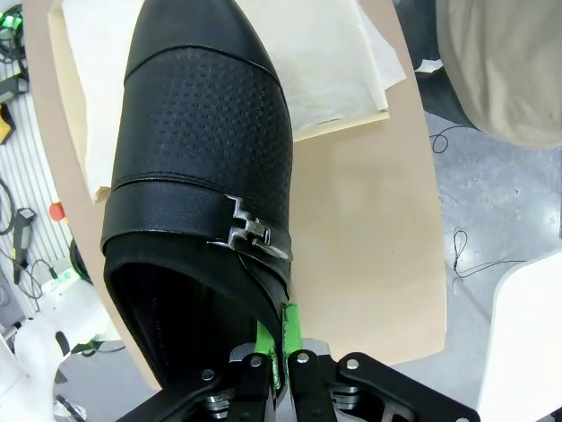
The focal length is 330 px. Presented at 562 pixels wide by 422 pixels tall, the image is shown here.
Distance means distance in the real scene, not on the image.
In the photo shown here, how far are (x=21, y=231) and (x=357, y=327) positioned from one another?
767 millimetres

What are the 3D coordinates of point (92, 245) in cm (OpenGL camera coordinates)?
(-34.2, -6.0, -52.6)

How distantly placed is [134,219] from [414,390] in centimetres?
9.8

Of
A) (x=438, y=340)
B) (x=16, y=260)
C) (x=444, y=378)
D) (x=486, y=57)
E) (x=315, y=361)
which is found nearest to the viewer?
(x=315, y=361)

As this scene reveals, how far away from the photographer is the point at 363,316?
47.2 cm

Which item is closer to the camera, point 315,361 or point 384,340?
point 315,361

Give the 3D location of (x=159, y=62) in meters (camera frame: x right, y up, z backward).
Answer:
(-0.047, 0.059, -0.114)

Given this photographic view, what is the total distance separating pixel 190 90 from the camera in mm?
111

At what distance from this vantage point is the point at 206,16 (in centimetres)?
11.9

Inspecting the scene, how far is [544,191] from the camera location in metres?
1.082

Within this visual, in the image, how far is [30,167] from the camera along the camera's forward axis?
1.926 ft

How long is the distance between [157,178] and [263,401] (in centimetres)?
7.6

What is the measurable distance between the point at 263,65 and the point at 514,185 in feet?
4.567

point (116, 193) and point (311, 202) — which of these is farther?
point (311, 202)

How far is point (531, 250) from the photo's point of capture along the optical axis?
45.63 inches

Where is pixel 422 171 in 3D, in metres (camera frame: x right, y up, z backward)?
(0.181, 0.051, -0.391)

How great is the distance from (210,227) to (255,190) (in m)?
0.024

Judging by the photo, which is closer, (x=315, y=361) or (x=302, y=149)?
(x=315, y=361)

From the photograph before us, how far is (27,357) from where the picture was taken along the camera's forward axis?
0.421 meters

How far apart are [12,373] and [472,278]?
158.9cm

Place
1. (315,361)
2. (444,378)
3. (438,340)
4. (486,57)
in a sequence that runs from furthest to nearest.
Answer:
(444,378), (438,340), (486,57), (315,361)

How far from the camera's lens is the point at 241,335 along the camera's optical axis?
0.437ft

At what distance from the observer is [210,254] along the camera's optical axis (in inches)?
3.81
